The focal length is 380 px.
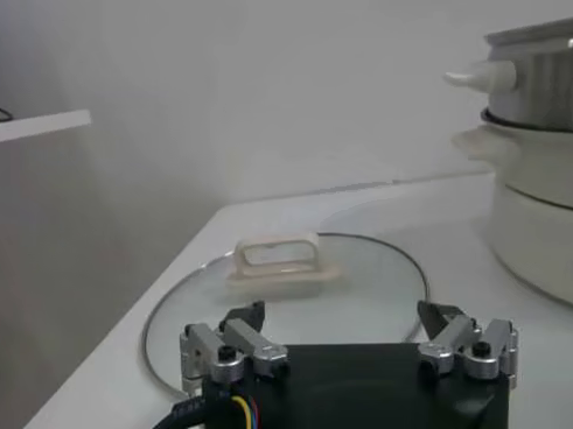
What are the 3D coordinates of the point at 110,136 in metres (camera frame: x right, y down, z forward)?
(-0.323, -0.143, 0.740)

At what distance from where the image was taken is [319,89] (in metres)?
0.65

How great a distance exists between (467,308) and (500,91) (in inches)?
7.32

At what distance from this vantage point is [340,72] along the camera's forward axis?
2.082 ft

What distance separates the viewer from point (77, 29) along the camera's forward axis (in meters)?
0.68

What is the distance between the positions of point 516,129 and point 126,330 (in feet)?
1.32

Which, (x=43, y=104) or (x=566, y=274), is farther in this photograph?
(x=43, y=104)

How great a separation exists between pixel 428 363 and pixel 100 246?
0.82 meters

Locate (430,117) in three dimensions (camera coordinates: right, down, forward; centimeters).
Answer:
(24.6, -16.7, 63.7)

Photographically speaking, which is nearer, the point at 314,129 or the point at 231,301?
the point at 231,301

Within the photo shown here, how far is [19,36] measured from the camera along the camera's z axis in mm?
696

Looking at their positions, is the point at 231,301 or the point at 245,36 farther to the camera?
the point at 245,36

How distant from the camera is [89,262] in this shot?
2.810ft

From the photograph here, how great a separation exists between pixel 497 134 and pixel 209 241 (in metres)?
0.42

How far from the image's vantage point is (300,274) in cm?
38.7

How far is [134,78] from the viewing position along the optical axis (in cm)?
69.2

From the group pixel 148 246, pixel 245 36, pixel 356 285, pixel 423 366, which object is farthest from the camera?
pixel 148 246

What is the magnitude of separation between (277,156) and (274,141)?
1.09 inches

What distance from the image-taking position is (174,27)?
2.133ft

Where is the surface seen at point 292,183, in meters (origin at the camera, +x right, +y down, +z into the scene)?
(0.013, -0.058, 0.721)

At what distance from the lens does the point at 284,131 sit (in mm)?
686

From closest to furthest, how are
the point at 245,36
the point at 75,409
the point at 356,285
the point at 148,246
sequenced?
the point at 75,409 < the point at 356,285 < the point at 245,36 < the point at 148,246

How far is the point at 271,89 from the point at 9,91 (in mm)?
476
